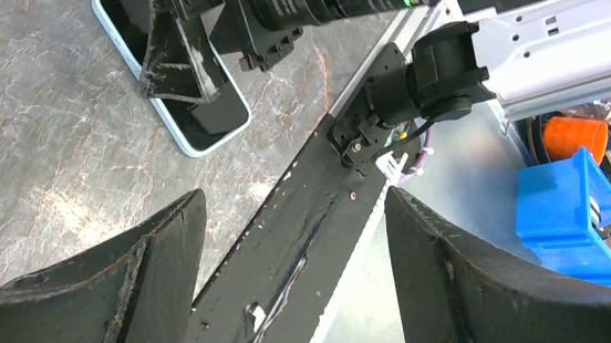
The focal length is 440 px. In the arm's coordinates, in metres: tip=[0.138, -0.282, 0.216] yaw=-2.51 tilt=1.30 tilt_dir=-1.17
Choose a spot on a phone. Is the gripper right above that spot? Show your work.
Phone: pixel (200, 126)
Spot straight below the gripper: (107, 248)
Gap right in the picture ≈ 0.059 m
Gap up in the picture ≈ 0.102 m
Picture right, in the arm's axes = (cos(yaw), sin(yaw)) = (cos(-2.51), sin(-2.51)) = (-0.807, -0.590)
Picture up, in the arm's axes = (-sin(yaw), cos(yaw)) = (0.590, -0.807)
Move = gap right * picture right + gap up * picture up = 0.059 * (-0.807, -0.590) + 0.102 * (0.590, -0.807) = (0.013, -0.117) m
Goal = tip + move = (0.138, -0.282) + (0.013, -0.117) = (0.151, -0.399) m
Distance to move = sqrt(0.013^2 + (-0.117)^2) = 0.118 m
Lined up (within 0.02 m)? 0.118 >= 0.02, so no
